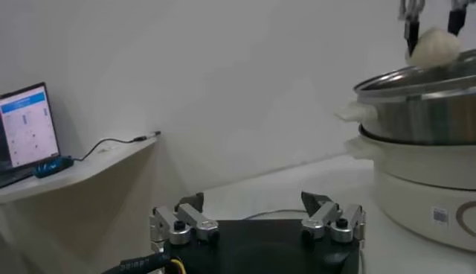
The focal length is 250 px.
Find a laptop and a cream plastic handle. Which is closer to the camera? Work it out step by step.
Laptop: pixel (28, 141), depth ≈ 75.5 cm
Cream plastic handle: pixel (359, 112), depth ≈ 34.7 cm
Compare the depths: 34.7 < 75.5
Closer: cream plastic handle
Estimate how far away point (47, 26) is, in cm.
73.3
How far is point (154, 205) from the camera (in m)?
0.83
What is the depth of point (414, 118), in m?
0.29
